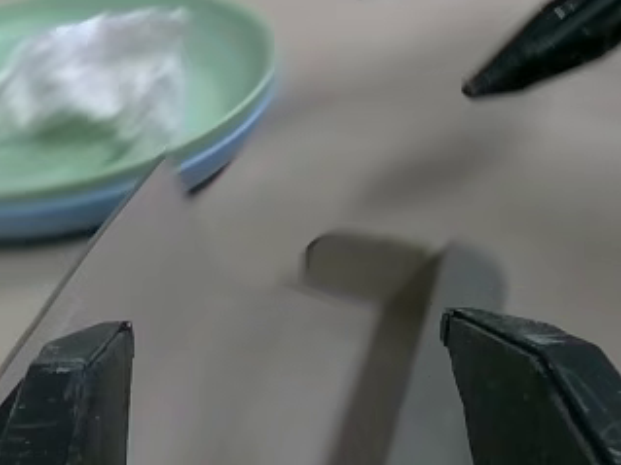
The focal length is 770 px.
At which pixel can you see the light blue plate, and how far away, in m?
[10, 214], 0.247 m

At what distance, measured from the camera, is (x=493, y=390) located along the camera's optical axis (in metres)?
0.092

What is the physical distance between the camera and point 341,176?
310mm

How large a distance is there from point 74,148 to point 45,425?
0.248 meters

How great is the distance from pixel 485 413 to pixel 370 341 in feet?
0.453

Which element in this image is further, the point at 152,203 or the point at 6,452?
the point at 152,203

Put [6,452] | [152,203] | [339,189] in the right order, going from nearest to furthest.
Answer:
[6,452] < [152,203] < [339,189]

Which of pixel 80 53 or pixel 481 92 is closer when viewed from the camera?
pixel 481 92

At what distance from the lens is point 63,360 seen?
0.079 meters

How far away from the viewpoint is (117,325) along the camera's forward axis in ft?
0.320

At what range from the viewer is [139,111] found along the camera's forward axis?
0.976 feet

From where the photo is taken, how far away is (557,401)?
7.7 centimetres

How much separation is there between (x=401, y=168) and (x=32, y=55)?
167mm

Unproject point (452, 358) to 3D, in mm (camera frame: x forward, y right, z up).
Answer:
(108, 19, -18)

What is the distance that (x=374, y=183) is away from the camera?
30.8 cm

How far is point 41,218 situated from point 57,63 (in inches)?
3.87

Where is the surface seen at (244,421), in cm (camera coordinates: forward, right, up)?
(20.4, -1.8, -5.1)

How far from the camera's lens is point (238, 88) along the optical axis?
1.066 feet
